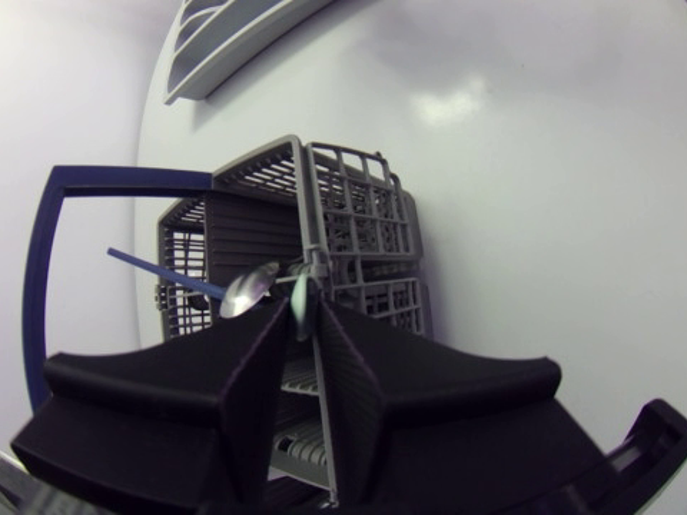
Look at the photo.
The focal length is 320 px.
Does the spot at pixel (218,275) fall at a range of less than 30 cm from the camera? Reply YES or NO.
YES

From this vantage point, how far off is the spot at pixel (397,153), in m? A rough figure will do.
0.23 m

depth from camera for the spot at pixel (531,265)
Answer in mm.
174 mm

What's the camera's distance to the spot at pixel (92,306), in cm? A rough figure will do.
49 cm

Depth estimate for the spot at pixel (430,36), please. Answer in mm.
207 mm

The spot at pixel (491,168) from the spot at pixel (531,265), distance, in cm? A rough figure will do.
7 cm

